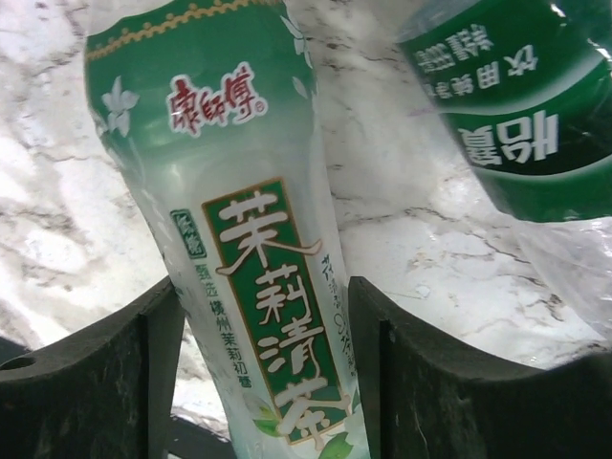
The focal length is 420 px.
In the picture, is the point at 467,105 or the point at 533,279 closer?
the point at 467,105

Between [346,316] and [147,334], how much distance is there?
59 millimetres

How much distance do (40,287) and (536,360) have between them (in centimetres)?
25.7

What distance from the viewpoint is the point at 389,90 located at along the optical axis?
0.469 ft

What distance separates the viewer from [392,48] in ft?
0.448

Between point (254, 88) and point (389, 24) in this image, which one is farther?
point (389, 24)

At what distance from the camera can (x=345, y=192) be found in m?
0.165

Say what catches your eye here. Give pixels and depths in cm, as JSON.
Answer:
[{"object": "green tea label", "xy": [250, 249], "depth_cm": 10.5}]

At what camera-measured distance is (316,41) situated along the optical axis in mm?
139

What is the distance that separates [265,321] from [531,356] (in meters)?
0.138

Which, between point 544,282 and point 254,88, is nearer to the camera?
point 254,88

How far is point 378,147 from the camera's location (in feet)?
0.503

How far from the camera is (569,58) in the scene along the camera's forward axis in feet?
0.250

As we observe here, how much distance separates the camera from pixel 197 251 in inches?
4.12

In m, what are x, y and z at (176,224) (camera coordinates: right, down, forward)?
(-0.032, -0.001, 0.102)

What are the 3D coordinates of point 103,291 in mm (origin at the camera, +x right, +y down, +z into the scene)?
(-109, 33, 216)

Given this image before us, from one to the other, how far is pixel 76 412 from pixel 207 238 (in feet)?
0.166

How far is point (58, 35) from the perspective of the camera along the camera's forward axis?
15.2cm
